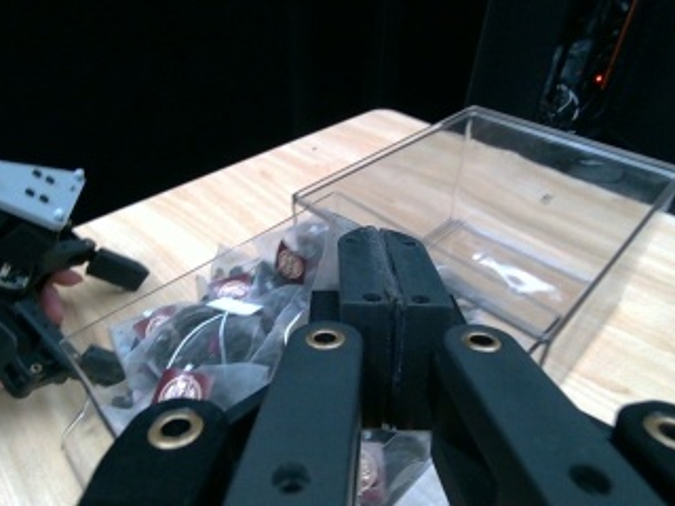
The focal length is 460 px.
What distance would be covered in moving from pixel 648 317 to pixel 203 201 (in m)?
0.39

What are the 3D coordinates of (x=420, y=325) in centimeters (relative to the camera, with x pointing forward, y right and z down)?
(8.1, 1.5, 1.3)

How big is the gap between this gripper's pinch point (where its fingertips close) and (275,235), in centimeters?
13.3

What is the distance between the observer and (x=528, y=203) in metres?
0.36

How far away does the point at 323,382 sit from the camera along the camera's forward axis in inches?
2.48

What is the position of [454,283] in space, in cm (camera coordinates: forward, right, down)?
(21.3, 5.4, 1.4)

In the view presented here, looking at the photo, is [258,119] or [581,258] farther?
[258,119]

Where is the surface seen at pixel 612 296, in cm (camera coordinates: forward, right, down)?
(28.3, 17.1, 2.7)

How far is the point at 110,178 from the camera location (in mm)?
1144

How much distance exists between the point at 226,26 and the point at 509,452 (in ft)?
4.25

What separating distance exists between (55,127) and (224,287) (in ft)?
3.30

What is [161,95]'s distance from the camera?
113.1 cm

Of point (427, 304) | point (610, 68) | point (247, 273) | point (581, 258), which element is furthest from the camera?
point (610, 68)

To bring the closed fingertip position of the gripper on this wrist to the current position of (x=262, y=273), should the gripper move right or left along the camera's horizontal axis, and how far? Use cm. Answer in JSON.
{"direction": "left", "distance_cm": 4.8}

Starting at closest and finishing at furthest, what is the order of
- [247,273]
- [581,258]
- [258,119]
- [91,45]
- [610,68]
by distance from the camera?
[247,273] < [581,258] < [91,45] < [258,119] < [610,68]

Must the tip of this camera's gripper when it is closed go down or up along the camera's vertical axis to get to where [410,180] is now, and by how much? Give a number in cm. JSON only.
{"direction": "up", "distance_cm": 6.1}

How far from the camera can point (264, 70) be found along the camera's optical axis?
1.29 meters

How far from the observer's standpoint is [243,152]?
137.3 centimetres

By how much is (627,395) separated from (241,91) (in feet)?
3.99

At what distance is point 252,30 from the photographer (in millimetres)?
1213

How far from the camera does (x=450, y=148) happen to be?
365 mm

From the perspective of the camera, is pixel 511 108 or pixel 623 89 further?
pixel 623 89

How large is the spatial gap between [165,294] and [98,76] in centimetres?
100.2

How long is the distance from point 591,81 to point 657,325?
1.66 m

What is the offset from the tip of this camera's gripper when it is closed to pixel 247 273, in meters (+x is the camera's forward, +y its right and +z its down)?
(0.124, -0.055, 0.004)

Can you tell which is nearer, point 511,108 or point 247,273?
point 247,273

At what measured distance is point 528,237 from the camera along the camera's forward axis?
1.245ft
